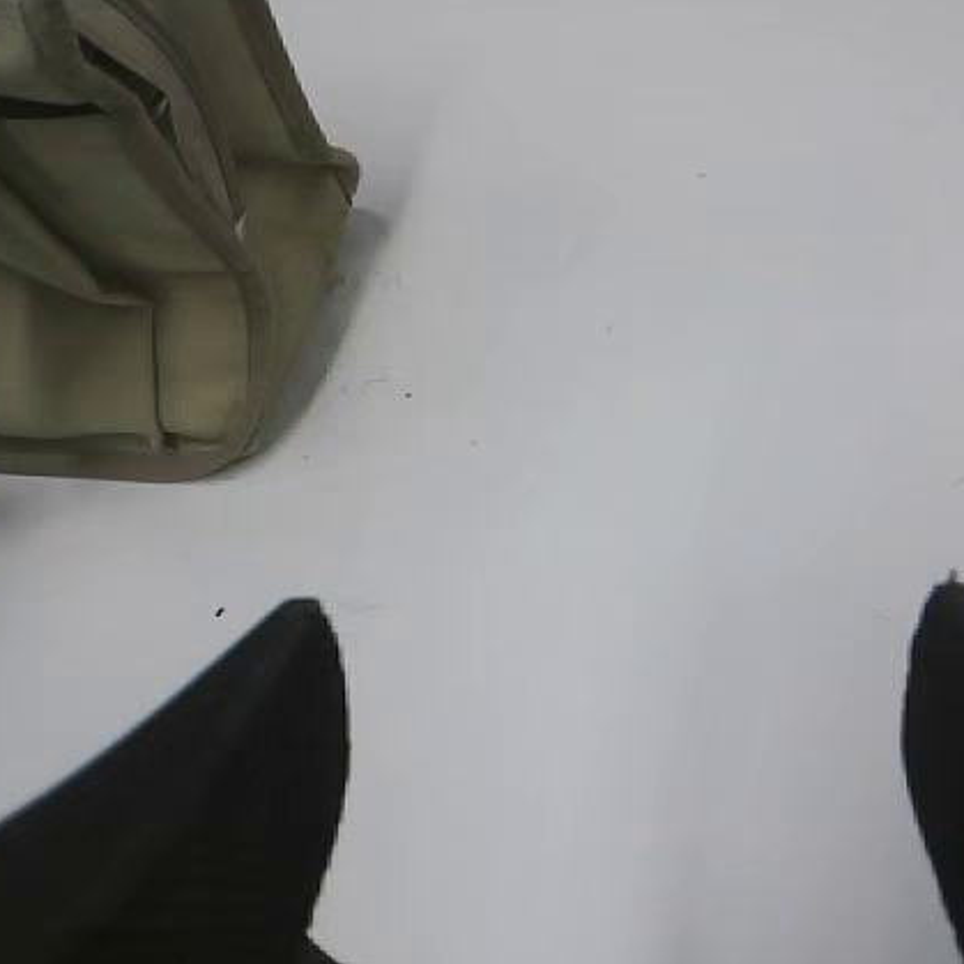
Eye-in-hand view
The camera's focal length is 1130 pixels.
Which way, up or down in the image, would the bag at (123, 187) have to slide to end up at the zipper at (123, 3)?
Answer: Up
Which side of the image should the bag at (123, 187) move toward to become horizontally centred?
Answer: Right
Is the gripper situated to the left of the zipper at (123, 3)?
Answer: No
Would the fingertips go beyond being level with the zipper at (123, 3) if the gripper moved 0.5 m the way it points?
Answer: Yes
